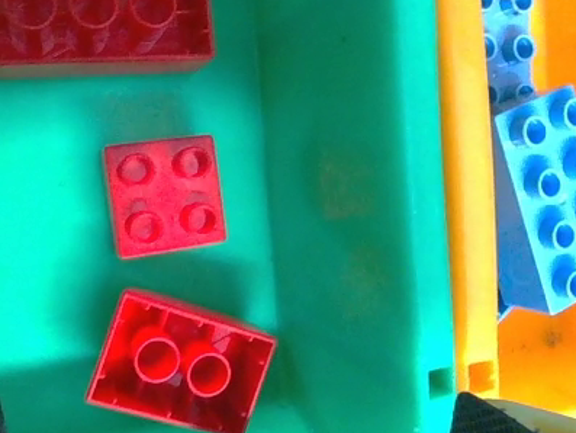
Weighing the blue bricks @ <560, 199> against the green bin @ <337, 163> for camera distance, the nearer is the green bin.
In the depth comparison of the spot at <392, 417> and the spot at <303, 419>, the closer one is the spot at <392, 417>.
For the spot at <457, 47> versus the spot at <7, 420>, the deeper object is the spot at <7, 420>.
